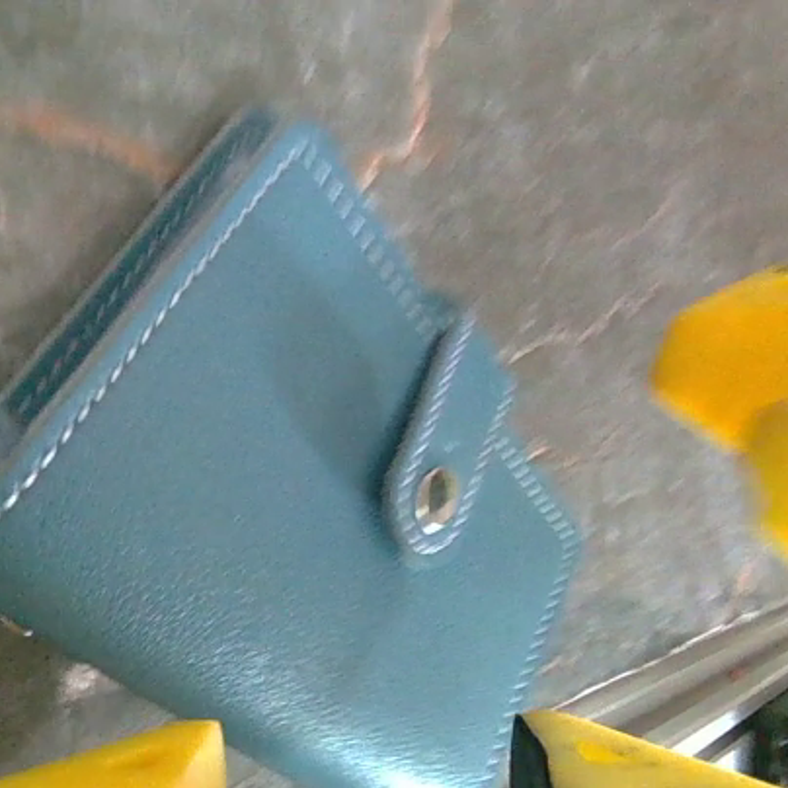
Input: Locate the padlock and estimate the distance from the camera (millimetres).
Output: I can't spot any padlock.
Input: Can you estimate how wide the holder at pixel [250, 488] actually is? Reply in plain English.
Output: For the holder at pixel [250, 488], the width is 75 millimetres.
